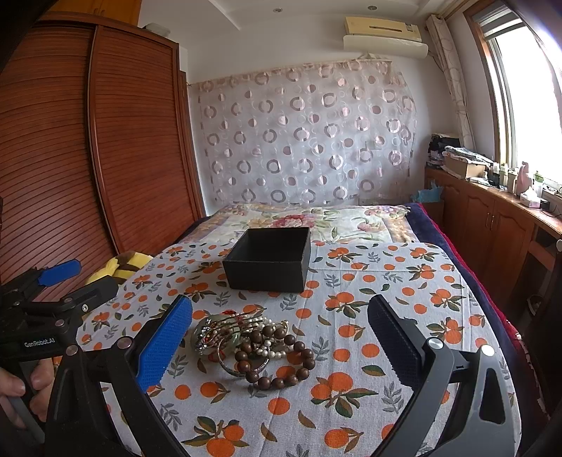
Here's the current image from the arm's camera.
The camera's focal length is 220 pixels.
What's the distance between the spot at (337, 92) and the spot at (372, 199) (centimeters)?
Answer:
They're about 114.5 centimeters apart.
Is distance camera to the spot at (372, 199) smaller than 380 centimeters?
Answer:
Yes
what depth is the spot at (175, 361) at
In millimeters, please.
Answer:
The camera is 218 millimeters from the spot at (175, 361).
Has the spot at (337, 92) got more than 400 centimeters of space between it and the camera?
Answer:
No
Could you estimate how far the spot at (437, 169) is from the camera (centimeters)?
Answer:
It's about 159.8 centimeters away.
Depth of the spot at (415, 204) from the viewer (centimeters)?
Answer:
The spot at (415, 204) sits about 130.3 centimeters away.
